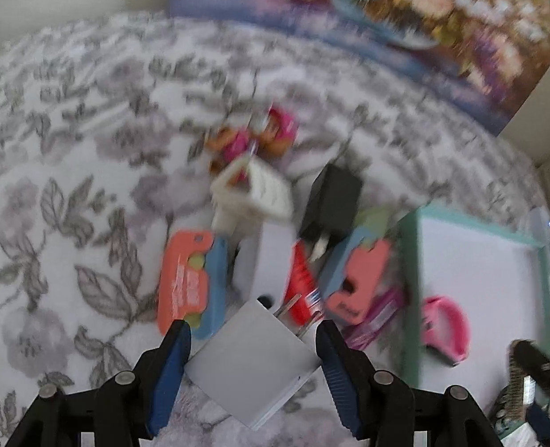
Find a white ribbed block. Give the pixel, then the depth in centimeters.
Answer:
(252, 191), 15.4 centimeters

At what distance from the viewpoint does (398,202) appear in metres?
0.242

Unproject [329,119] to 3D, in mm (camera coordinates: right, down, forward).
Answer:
(57, -109, 266)

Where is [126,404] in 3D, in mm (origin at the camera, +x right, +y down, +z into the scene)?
(-40, 49, 54)

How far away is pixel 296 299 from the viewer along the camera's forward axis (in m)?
0.165

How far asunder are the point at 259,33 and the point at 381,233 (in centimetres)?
31.7

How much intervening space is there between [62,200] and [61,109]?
131 millimetres

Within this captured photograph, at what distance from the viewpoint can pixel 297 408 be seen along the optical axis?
0.158 m

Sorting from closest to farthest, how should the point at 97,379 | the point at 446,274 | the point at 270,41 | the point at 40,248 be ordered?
the point at 97,379 < the point at 40,248 < the point at 446,274 < the point at 270,41

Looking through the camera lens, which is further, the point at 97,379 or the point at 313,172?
the point at 313,172

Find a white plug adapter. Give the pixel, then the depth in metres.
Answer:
(252, 368), 0.092 metres

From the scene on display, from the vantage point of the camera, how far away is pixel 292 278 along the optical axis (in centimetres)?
16.6

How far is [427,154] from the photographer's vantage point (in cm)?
28.3

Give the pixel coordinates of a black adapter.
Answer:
(334,200)

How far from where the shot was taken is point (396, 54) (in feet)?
1.063

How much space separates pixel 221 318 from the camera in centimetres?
16.2

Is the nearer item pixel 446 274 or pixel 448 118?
pixel 446 274

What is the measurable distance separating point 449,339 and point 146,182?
298mm

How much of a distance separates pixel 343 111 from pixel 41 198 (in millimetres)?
314

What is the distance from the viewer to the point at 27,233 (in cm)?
16.2
